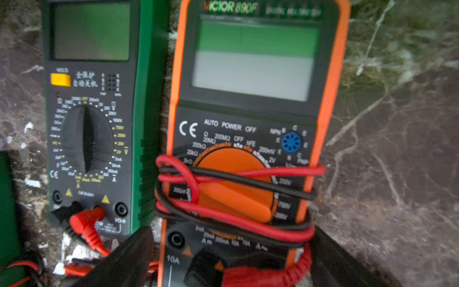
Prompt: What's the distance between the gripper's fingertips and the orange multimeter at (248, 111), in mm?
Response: 68

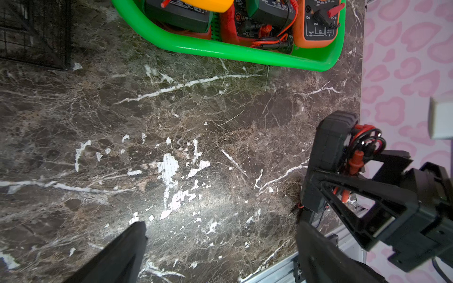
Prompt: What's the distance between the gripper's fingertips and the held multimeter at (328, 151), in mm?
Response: 148

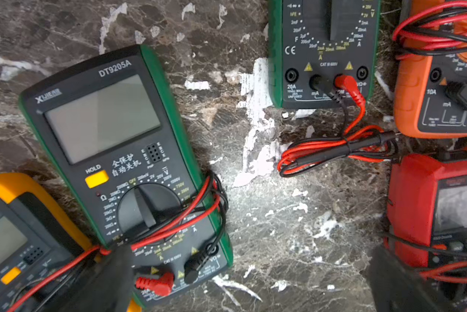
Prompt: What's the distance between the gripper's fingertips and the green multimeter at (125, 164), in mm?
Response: 113

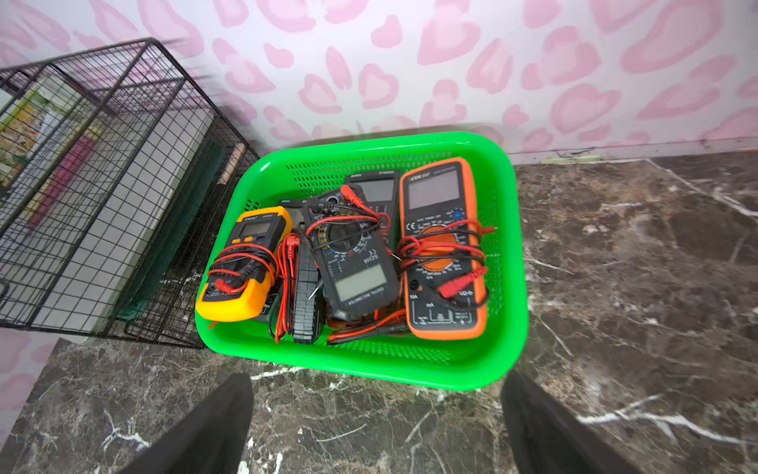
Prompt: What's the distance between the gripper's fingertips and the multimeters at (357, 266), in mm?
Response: 154

